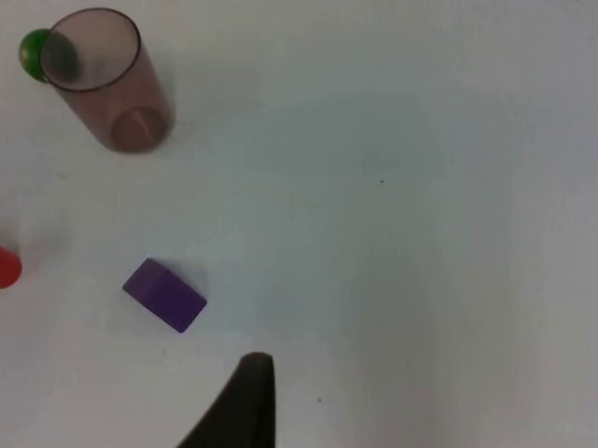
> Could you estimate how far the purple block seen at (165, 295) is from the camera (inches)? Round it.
15 in.
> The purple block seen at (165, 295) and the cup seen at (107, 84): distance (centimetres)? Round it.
14 cm.
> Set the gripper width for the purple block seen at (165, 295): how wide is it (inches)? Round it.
1 in.
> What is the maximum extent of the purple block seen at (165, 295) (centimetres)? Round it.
6 cm.
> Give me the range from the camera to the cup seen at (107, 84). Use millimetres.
365 mm.
